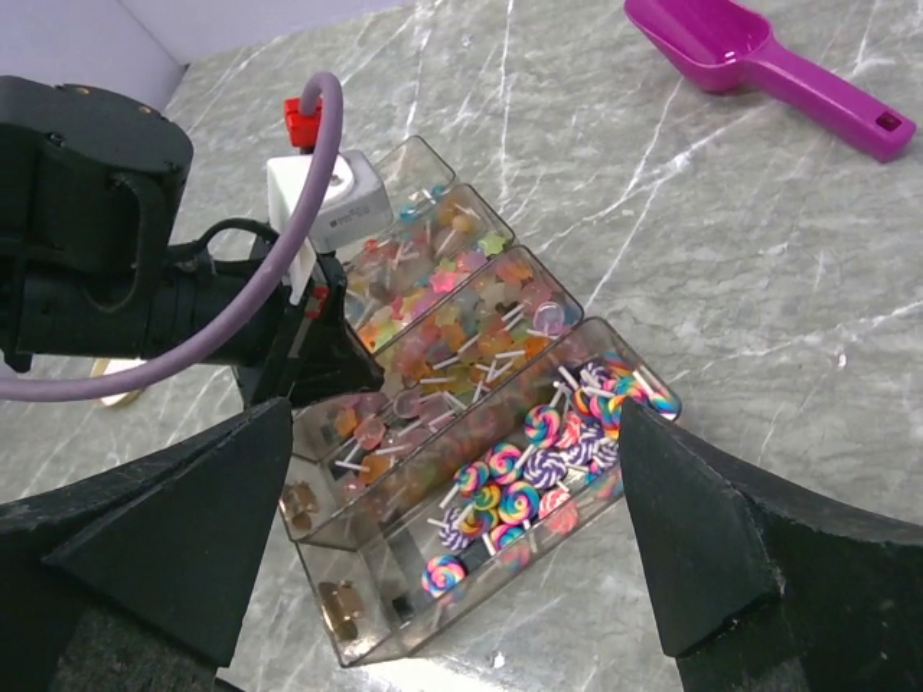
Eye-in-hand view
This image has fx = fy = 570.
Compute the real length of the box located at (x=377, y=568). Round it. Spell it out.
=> nine inches
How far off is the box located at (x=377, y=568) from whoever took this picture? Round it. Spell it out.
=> fifteen inches
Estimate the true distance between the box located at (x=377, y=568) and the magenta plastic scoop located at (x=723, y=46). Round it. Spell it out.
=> eighteen inches
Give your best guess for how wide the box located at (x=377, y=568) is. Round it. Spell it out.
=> four inches
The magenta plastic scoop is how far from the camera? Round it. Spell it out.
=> sixteen inches
